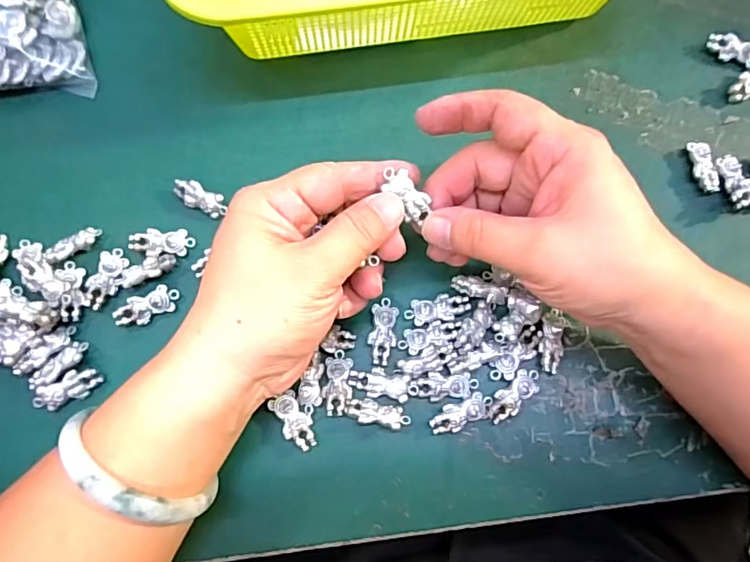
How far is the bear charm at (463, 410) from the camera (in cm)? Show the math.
Endpoints: (430, 427), (490, 401)
Real size: about 3.3 cm
Apparent size = sqrt((490 - 430)^2 + (427 - 401)^2) = 65 px
Focal length: about 530 px
Distance from the camera = focal length * real size / apparent size = 530 * 3.3 / 65 = 26.9 cm
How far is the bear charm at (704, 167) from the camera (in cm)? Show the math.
Endpoints: (695, 142), (710, 194)
Real size: about 3.0 cm
Apparent size = sqrt((710 - 695)^2 + (194 - 142)^2) = 54 px
Distance from the camera = focal length * real size / apparent size = 530 * 3.0 / 54 = 29.4 cm
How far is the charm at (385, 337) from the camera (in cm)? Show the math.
Endpoints: (387, 298), (378, 366)
Real size: about 3.6 cm
Apparent size = sqrt((387 - 378)^2 + (366 - 298)^2) = 69 px
Distance from the camera = focal length * real size / apparent size = 530 * 3.6 / 69 = 27.7 cm
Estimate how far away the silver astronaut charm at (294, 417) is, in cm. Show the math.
Endpoints: (280, 395), (311, 448)
Real size: about 3.1 cm
Apparent size = sqrt((311 - 280)^2 + (448 - 395)^2) = 61 px
Distance from the camera = focal length * real size / apparent size = 530 * 3.1 / 61 = 26.9 cm
